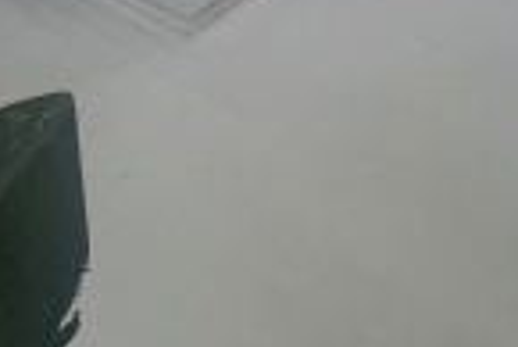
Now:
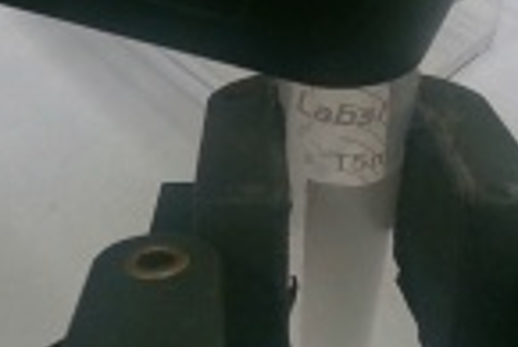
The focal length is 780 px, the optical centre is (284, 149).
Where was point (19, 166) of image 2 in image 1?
out of view
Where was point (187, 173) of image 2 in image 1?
[87, 50]
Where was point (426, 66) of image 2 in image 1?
out of view
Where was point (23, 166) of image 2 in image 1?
out of view
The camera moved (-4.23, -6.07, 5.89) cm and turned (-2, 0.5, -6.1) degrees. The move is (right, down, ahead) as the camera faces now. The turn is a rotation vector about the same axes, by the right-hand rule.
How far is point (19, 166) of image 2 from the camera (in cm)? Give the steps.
Match in image 1: out of view, so can't triangulate
Estimated depth ~ 22.8 cm
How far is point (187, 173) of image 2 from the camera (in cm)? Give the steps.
Match in image 1: (87, 50)
Lens distortion: small
Corrected for the turn = (87, 50) rotated by (2, -0.5, 6.1) degrees = (92, 1)
Parallax in y = 1 - 173 = -172 px
Pixels from centre = 1 - 149 = -148 px
Depth = (focal length * move down - pixels from centre * move ahead) / parallax = (780 * (-6.07) - (-148) * 5.89) / (-172) = (-4734.6 - (-871.72)) / (-172) = -3862.88 / (-172) = 22.5 cm
